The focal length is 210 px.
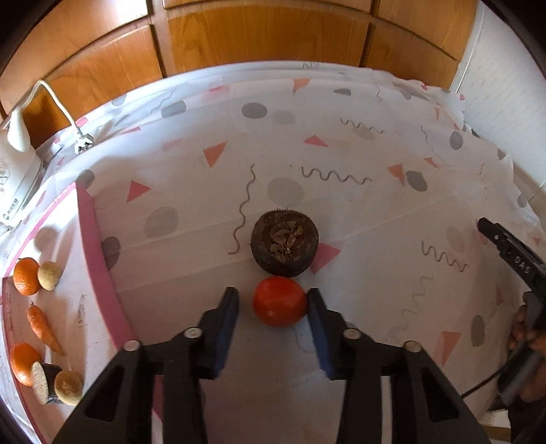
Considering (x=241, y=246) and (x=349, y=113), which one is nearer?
(x=241, y=246)

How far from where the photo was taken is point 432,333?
0.111 meters

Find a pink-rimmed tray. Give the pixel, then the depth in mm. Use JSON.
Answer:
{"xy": [97, 252], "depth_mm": 121}

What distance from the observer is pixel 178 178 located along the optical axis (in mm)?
171

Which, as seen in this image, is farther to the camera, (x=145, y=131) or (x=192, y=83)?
(x=192, y=83)

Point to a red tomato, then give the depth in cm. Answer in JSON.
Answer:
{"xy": [279, 301], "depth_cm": 10.5}

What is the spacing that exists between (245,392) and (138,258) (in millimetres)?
117

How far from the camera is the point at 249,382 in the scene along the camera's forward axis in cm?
10.0

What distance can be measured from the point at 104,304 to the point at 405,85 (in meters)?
0.593

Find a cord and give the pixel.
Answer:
(57,102)

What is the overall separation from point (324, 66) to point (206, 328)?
437mm

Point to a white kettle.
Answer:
(15, 184)

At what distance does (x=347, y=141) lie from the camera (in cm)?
20.6

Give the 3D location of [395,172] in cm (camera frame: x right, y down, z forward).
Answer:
(13.3, -7.0, 18.8)

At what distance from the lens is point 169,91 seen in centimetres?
24.0

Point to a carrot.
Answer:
[42, 324]

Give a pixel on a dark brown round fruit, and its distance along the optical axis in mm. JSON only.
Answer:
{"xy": [285, 242], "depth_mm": 122}

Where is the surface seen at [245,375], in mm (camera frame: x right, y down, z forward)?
(-15, 80, 102)

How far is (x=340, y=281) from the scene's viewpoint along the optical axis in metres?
0.133

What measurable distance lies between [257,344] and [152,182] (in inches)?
6.44

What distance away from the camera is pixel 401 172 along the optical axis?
18.9 centimetres

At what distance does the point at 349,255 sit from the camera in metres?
0.142

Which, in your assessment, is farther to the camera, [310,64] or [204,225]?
[310,64]
